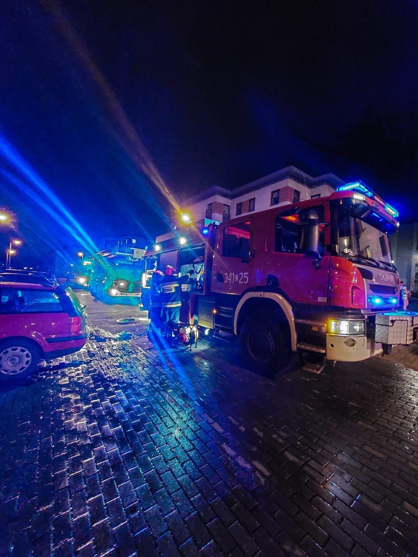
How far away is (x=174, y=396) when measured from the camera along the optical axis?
11.8 ft

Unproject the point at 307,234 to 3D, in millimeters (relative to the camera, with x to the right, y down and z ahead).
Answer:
(1609, -726, 3639)

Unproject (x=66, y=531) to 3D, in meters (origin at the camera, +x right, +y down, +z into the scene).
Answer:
(-1.05, 1.87, 1.64)

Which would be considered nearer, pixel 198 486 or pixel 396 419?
pixel 198 486

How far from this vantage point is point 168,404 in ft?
11.0

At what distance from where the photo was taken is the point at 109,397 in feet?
11.5

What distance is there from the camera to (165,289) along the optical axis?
6133 mm

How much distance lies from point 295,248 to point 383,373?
11.3 ft

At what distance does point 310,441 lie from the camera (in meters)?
2.69

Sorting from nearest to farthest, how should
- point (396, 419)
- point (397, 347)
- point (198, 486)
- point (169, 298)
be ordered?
point (198, 486) → point (396, 419) → point (397, 347) → point (169, 298)

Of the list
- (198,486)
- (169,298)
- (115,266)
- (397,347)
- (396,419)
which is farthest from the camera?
(115,266)

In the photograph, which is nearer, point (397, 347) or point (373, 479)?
point (373, 479)

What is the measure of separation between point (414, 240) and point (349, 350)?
2647cm

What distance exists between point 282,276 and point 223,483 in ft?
10.1

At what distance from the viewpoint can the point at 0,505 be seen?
1.80 meters

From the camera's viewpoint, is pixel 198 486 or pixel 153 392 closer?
pixel 198 486

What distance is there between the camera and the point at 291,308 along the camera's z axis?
3.95 metres

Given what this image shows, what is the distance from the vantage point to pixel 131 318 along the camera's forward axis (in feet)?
32.8

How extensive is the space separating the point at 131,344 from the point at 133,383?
2288mm

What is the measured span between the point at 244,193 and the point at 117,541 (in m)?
24.8

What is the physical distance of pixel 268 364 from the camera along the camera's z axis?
435 cm

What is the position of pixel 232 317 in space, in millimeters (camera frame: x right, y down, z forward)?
(544, 902, 5082)

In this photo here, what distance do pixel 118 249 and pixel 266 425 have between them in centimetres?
1511
